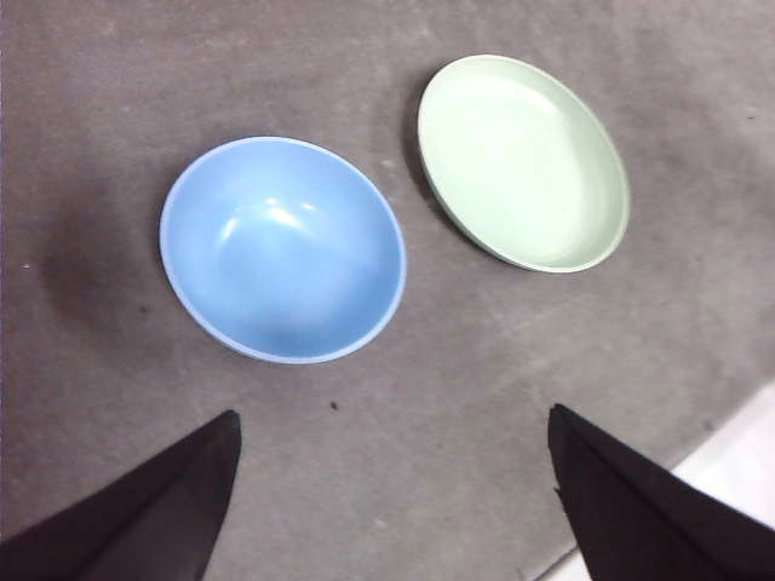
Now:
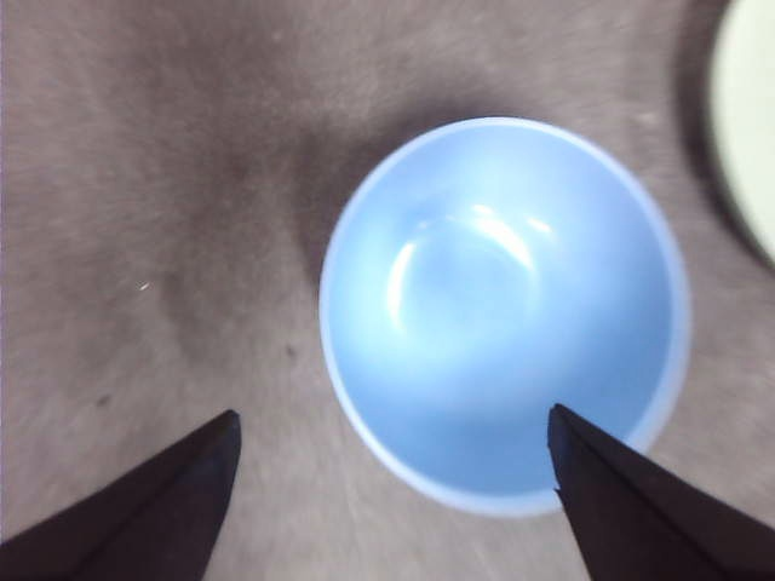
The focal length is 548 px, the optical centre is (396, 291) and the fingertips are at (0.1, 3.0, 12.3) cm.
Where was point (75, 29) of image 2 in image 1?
out of view
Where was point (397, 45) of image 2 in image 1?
[213, 116]
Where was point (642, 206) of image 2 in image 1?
[371, 190]
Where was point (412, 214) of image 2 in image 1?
[223, 205]
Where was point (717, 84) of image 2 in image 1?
[420, 137]
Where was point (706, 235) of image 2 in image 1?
[437, 232]
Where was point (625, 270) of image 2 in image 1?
[371, 235]
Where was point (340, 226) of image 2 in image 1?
[167, 206]
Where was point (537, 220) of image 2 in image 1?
[311, 209]
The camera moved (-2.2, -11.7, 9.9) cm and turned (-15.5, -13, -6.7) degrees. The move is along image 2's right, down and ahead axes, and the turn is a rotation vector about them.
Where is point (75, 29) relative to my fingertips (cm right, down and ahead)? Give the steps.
Match in image 1: out of view, so can't triangulate
Estimated depth ~ 22.4 cm
Right of the camera = (x - centre x) * depth / focal length = (75 - 396) * 22.4 / 548 = -13.1 cm
Down from the camera = (y - centre y) * depth / focal length = (29 - 291) * 22.4 / 548 = -10.7 cm
Offset = (right, down, depth) - fingertips = (-13.1, -10.7, 22.4) - (0.1, 3.0, 12.3) = (-13.2, -13.7, 10.1) cm
Would closing now pinch that exact spot? no
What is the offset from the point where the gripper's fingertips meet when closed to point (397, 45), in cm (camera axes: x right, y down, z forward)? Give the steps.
Match in image 1: (213, 116)
Lens distortion: small
With the camera's turn undone = (213, 116) rotated by (15.5, 13, 6.7) degrees = (361, -70)
Shift in y = -70 - 45 = -115 px
Pixels from centre = -70 - 291 = -361 px
Depth = (focal length * move down - pixels from centre * move ahead) / shift = (548 * (-11.7) - (-361) * 9.9) / (-115) = (-6411.6 - (-3573.9)) / (-115) = -2837.7 / (-115) = 24.7 cm
Right of the camera = (x - centre x) * depth / focal length = (397 - 396) * 24.7 / 548 = 0.0 cm
Down from the camera = (y - centre y) * depth / focal length = (45 - 291) * 24.7 / 548 = -11.1 cm
Offset = (right, down, depth) - fingertips = (0.0, -11.1, 24.7) - (0.1, 3.0, 12.3) = (-0.1, -14.1, 12.4) cm
Would closing now pinch that exact spot? no
